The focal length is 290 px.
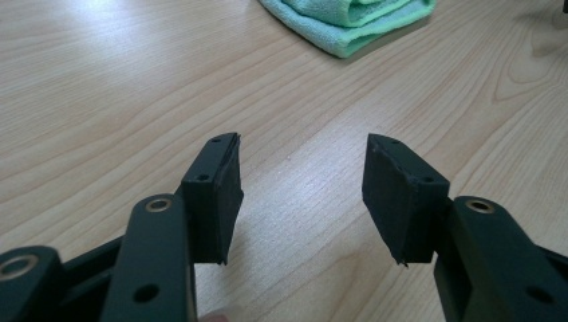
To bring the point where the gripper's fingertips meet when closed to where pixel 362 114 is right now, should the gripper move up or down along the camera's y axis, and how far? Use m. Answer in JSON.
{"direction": "up", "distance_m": 0.029}

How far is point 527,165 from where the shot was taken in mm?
153

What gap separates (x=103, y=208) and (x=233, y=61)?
11.5 centimetres

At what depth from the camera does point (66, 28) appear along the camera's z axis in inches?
7.69

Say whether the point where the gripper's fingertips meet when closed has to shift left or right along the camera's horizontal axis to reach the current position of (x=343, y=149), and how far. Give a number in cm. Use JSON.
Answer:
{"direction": "right", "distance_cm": 2.1}

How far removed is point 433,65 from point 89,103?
0.706ft

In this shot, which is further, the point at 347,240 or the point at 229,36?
the point at 229,36

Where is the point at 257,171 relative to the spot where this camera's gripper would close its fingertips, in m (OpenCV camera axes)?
(-0.023, 0.003, 0.029)

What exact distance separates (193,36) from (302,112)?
9.9 cm

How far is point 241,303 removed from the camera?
10.8cm

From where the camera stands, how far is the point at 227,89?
0.563 ft

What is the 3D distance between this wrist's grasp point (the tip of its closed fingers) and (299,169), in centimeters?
3.1

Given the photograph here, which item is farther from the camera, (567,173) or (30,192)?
(567,173)

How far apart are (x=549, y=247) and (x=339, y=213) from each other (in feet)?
0.307

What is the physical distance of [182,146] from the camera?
5.76 inches

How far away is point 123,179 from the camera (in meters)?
0.134

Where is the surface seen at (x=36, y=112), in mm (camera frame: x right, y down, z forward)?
(-131, -26, 153)

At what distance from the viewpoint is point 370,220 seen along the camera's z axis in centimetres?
13.0

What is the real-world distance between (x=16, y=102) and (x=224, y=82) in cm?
11.1

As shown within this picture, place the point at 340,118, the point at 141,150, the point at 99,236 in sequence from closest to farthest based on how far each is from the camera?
the point at 99,236 → the point at 141,150 → the point at 340,118

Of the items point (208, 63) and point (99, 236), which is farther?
point (208, 63)

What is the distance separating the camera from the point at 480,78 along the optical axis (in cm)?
19.2

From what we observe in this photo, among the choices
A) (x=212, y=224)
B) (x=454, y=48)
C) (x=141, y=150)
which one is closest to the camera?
(x=212, y=224)

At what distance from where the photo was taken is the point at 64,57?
0.589ft

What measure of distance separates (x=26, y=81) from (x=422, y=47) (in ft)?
0.835

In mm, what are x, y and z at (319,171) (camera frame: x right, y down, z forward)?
(17, 5, 143)

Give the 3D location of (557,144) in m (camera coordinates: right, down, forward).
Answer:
(0.154, -0.010, 0.163)
